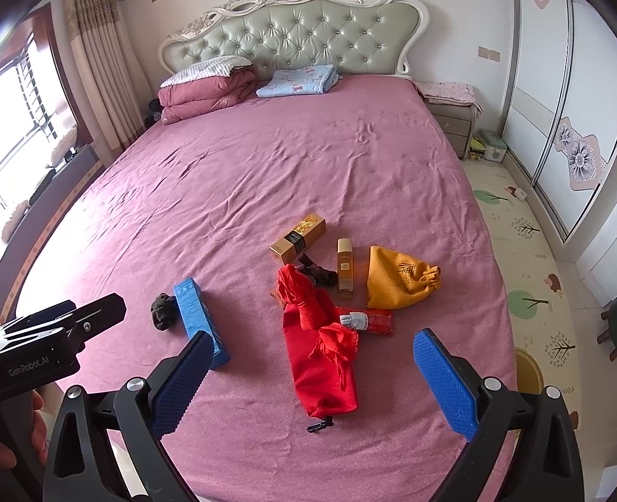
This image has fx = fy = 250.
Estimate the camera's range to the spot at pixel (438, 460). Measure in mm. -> Around 224 millimeters.
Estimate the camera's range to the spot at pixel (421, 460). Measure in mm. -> Around 231 millimeters.
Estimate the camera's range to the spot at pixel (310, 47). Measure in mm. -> Around 1347 millimeters.
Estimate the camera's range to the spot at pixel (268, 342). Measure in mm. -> Around 398 millimeters.
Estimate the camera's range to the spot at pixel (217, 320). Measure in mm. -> Around 437 millimeters.
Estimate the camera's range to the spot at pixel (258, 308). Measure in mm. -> Around 443 millimeters.
